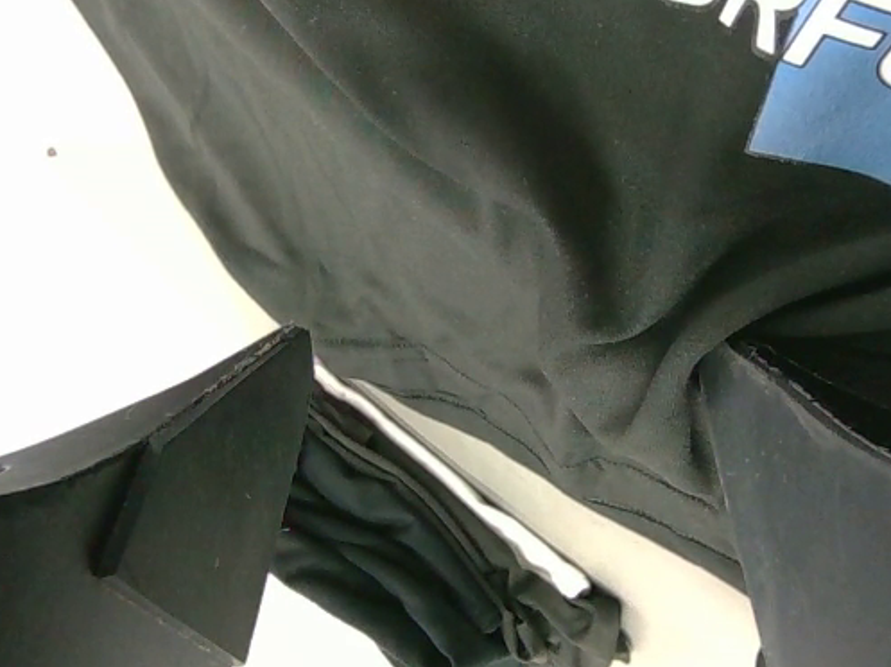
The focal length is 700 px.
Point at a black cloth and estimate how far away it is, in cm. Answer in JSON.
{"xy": [379, 545], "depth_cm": 33.0}
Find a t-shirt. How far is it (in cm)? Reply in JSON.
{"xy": [547, 108], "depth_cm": 12.7}
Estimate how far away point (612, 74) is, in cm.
11.5
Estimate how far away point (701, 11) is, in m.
0.099
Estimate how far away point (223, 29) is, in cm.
18.5
